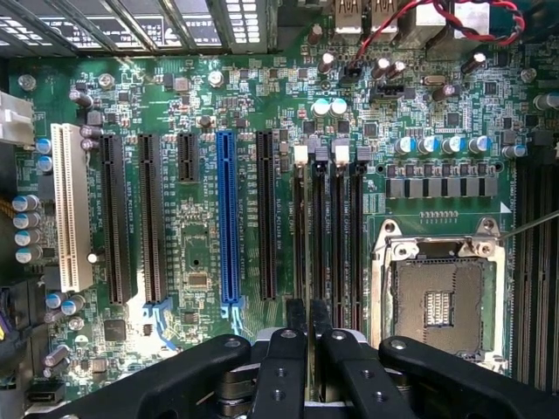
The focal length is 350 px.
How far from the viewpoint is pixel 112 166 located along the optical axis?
17.9 cm

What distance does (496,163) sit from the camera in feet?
0.627

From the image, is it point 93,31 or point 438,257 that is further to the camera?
point 438,257

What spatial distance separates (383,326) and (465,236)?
0.069m

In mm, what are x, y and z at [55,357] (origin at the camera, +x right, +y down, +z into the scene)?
(-122, 79, 186)

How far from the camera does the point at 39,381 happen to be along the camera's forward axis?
193 mm

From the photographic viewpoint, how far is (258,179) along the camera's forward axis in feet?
0.613

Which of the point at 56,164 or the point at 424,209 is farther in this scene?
the point at 424,209

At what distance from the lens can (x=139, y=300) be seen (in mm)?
194

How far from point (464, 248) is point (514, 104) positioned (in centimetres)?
8.5

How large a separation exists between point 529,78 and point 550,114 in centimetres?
2.4

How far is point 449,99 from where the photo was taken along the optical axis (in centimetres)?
18.9

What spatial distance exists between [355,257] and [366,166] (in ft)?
0.166

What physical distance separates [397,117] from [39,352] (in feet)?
0.768

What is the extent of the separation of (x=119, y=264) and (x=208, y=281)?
4.8 centimetres

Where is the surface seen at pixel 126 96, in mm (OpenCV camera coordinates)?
(-83, -64, 185)

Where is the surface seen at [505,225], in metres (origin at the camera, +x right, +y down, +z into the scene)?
(0.129, 0.007, 0.194)

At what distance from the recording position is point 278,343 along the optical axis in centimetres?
10.7

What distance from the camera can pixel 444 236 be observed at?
0.191m

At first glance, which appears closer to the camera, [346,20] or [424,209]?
[346,20]

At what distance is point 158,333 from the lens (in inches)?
6.99
